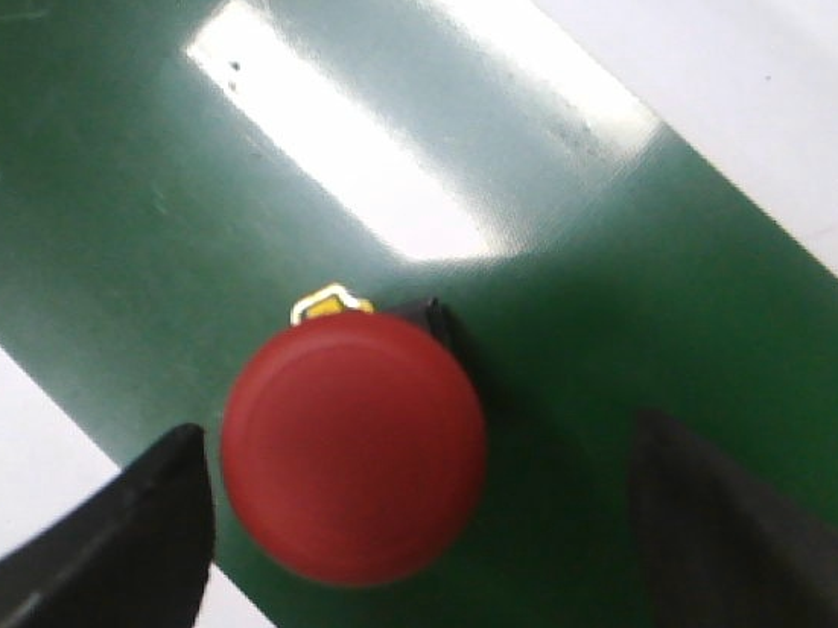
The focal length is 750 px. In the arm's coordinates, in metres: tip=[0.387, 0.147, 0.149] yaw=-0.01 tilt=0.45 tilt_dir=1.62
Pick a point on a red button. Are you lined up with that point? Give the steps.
Red button: pixel (355, 429)
Spot straight below the gripper: (432, 476)
Error right in the image ≈ -0.009 m
Error up in the image ≈ 0.010 m
Image right, in the arm's axes = (cos(yaw), sin(yaw)) = (cos(-0.01), sin(-0.01)) = (1.000, -0.010)
Image up, in the arm's axes = (-sin(yaw), cos(yaw)) = (0.010, 1.000)
Move = error right × image right + error up × image up = -0.009 × (1.000, -0.010) + 0.010 × (0.010, 1.000) = (-0.009, 0.010) m
New position = tip + move = (0.387, 0.147) + (-0.009, 0.010) = (0.378, 0.157) m
Distance to move = √((-0.009)² + 0.010²) = 0.013 m
Lined up (within 0.02 m)? 0.013 < 0.02, so yes
